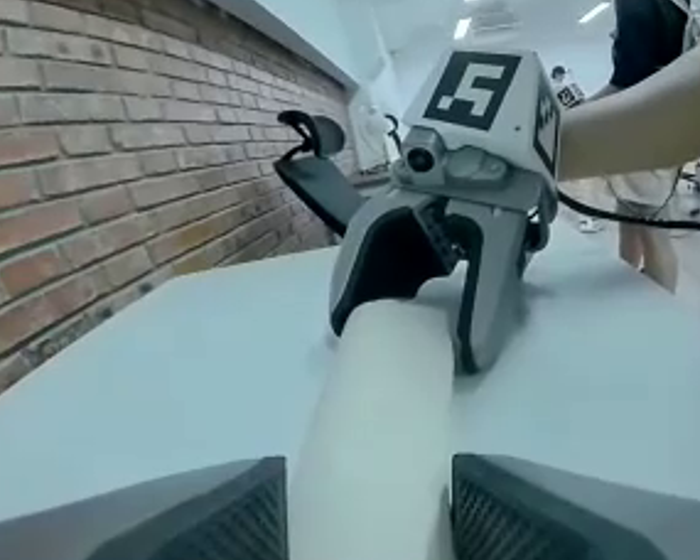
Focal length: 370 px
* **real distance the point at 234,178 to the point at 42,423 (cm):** 90.7
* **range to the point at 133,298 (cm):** 63.7
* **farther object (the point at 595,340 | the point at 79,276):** point at 79,276
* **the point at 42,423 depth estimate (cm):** 24.4
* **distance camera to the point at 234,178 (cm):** 104.7
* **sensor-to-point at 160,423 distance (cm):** 22.0
